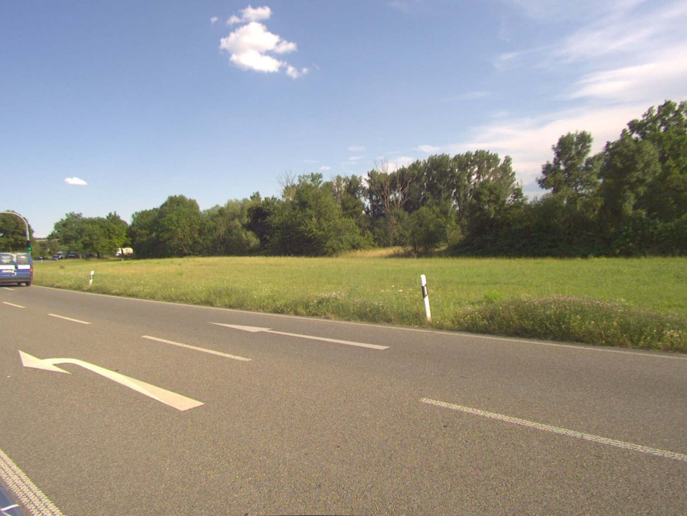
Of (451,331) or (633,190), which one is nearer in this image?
(451,331)

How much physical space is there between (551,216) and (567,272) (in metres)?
21.1

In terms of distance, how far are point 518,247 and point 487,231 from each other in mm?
4262

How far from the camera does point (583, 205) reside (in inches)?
1516

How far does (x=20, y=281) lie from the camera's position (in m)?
24.6

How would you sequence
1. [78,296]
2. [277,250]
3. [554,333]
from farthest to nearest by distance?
[277,250] > [78,296] > [554,333]

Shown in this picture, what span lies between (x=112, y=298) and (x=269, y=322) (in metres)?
10.8

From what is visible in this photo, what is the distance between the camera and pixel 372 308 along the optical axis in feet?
34.5

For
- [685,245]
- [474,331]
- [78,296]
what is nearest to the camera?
[474,331]

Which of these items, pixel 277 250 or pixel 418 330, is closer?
pixel 418 330

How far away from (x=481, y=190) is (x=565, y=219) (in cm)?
839

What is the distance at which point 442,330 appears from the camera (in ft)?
27.8

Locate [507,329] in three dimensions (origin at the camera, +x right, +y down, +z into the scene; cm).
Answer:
(295, 125, 796)

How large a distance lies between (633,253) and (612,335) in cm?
3269

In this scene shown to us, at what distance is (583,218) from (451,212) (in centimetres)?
2943

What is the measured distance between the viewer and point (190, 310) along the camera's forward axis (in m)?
12.7

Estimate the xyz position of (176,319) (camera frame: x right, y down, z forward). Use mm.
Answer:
(-4244, 1510, 10598)

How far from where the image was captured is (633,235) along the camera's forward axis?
34.7m

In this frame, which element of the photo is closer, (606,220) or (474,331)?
(474,331)

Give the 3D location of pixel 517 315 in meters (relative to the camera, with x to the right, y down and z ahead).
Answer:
(3.14, 1.01, 8.02)

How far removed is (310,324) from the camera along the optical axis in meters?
9.62

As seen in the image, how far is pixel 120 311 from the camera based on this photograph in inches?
500

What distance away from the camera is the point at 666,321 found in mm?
7072
